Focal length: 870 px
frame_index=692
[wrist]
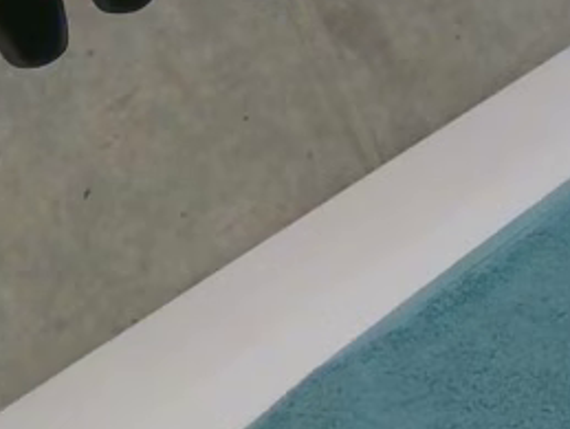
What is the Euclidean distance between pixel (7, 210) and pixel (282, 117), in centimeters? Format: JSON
{"result_cm": 21}
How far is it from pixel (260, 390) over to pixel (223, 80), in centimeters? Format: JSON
{"result_cm": 28}
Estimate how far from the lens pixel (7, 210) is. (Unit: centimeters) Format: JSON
{"result_cm": 60}
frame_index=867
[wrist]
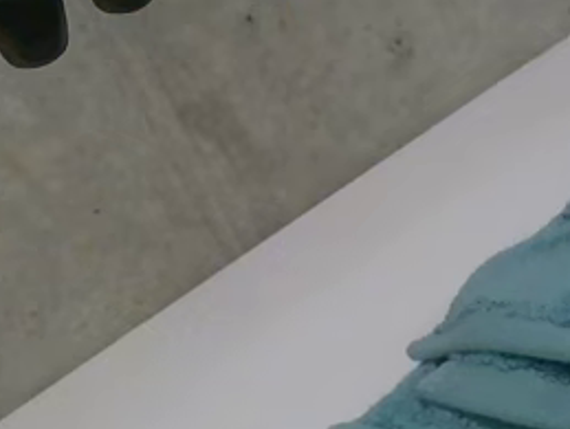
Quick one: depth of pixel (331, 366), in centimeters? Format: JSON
{"result_cm": 41}
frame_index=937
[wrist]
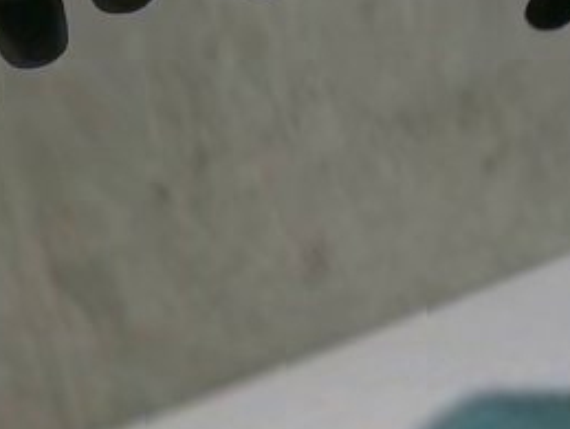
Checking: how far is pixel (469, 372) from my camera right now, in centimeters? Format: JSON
{"result_cm": 56}
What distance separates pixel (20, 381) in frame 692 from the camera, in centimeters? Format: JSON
{"result_cm": 62}
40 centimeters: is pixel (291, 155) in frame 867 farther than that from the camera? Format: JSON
{"result": true}
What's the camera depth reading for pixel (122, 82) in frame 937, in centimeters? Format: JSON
{"result_cm": 60}
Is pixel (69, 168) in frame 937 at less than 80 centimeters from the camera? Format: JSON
{"result": true}
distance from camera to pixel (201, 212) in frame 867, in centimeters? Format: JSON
{"result_cm": 67}
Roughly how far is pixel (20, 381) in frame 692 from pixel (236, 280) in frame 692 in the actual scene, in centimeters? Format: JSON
{"result_cm": 17}
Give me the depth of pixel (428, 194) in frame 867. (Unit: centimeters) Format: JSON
{"result_cm": 59}
